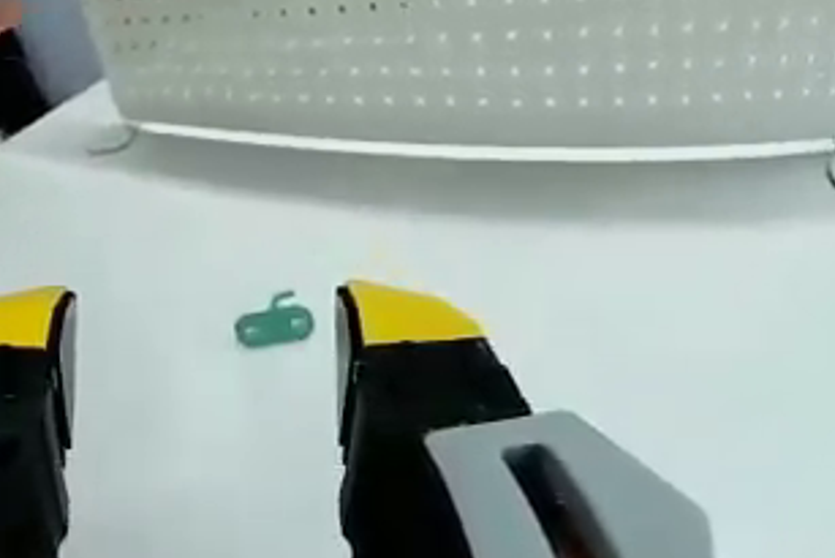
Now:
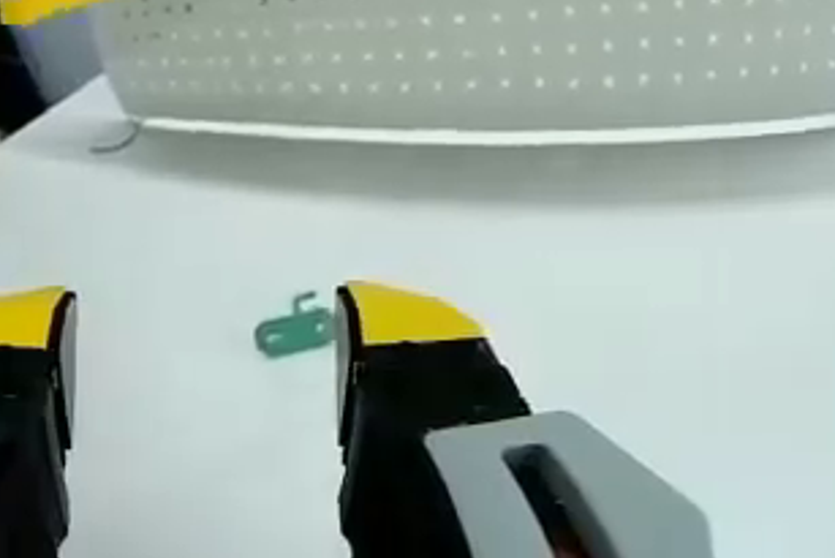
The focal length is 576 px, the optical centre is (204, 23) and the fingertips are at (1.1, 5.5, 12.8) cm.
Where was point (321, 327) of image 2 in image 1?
[297, 322]
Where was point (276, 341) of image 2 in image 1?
[253, 334]
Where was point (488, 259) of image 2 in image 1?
[470, 267]
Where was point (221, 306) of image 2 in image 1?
[212, 305]
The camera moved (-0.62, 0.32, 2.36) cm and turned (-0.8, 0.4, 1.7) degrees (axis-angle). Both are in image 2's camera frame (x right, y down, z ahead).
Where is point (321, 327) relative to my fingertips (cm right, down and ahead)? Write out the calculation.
Match in image 1: (297, 322)
Lens distortion: too large to triangulate
Depth ≈ 26.4 cm
Right of the camera ≈ 6.0 cm
Down from the camera ≈ 15.8 cm
From the fingertips = (right, down, depth) - fingertips = (6.0, 15.8, 26.4) - (1.1, 5.5, 12.8) = (4.9, 10.3, 13.6) cm
Between the fingers? no
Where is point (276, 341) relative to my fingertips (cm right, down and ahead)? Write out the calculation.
Match in image 1: (253, 334)
Lens distortion: too large to triangulate
Depth ≈ 26.6 cm
Right of the camera ≈ 3.7 cm
Down from the camera ≈ 16.6 cm
From the fingertips = (right, down, depth) - fingertips = (3.7, 16.6, 26.6) - (1.1, 5.5, 12.8) = (2.6, 11.1, 13.8) cm
Between the fingers? no
